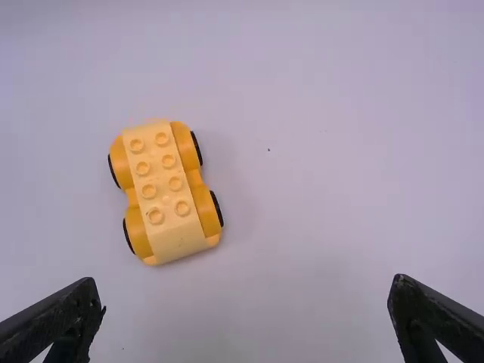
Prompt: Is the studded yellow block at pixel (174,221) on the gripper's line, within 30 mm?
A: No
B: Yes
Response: A

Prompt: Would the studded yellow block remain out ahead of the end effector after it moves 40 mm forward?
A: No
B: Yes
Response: B

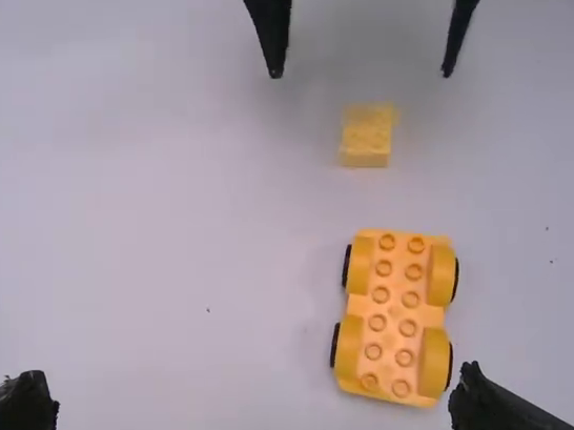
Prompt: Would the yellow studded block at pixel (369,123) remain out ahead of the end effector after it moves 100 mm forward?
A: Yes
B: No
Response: A

